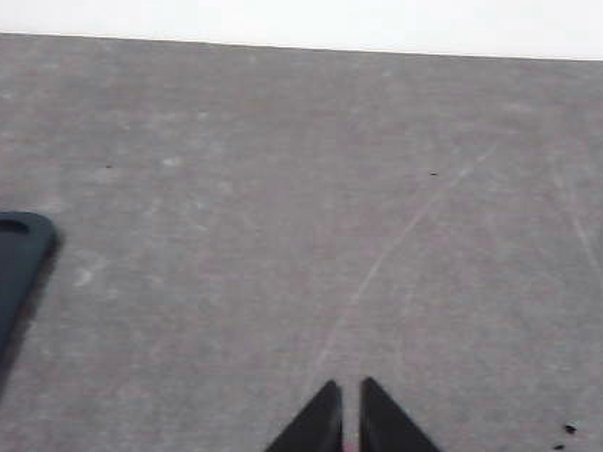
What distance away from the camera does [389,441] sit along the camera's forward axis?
9.4 cm

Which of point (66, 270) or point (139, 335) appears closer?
point (139, 335)

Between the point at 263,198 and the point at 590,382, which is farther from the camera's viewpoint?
the point at 263,198

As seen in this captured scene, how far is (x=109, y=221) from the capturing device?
389mm

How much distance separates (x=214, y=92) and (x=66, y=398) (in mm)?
359

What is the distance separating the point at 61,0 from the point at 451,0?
39.1 centimetres

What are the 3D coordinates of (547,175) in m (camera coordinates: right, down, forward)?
(0.185, -0.038, 0.478)

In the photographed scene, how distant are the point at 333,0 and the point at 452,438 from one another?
0.519m

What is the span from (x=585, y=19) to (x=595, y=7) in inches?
0.57

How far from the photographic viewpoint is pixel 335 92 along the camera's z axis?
0.601m

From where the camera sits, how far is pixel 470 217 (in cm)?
41.7

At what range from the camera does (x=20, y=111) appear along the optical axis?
1.696 ft

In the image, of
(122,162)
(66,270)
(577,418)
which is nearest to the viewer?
(577,418)

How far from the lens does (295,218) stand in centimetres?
40.4

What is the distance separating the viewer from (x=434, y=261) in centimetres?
37.1

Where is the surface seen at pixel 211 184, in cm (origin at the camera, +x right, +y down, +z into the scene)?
(-5.9, -2.8, 43.6)

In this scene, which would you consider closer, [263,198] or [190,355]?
[190,355]

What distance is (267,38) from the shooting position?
0.690 m

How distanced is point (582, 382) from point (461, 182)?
7.73 inches

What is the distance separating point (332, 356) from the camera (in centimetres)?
29.9

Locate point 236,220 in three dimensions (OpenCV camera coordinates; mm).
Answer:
(-40, -3, 398)

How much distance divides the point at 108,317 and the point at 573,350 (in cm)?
22.7

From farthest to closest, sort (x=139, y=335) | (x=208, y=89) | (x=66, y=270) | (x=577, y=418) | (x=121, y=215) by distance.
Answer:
(x=208, y=89)
(x=121, y=215)
(x=66, y=270)
(x=139, y=335)
(x=577, y=418)
